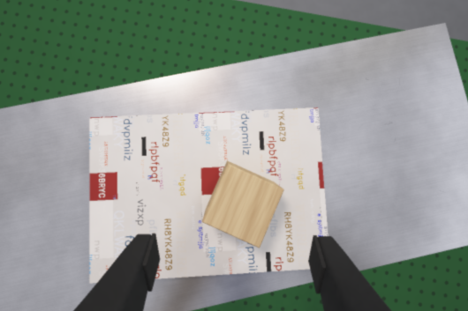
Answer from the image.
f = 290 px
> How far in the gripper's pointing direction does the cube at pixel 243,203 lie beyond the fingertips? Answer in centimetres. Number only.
8.3
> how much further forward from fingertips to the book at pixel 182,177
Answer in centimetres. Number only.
13.0
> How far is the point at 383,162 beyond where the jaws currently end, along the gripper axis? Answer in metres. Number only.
0.154
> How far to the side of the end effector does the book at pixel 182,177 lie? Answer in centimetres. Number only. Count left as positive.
4.9
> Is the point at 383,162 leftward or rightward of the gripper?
right
